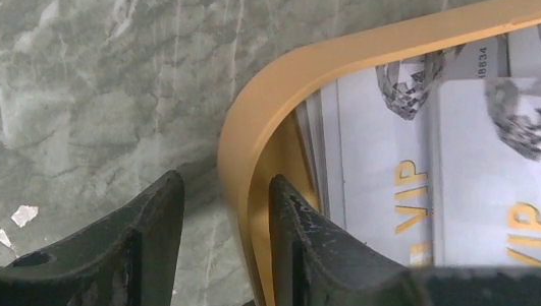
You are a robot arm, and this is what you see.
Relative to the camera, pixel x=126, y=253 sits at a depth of 8.2 cm.
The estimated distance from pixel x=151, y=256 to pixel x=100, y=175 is 5.3 cm.
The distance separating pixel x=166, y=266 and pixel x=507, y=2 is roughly 12.9 cm.
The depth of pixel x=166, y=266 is 12.0 cm.
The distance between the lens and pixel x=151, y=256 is 10.1 cm.
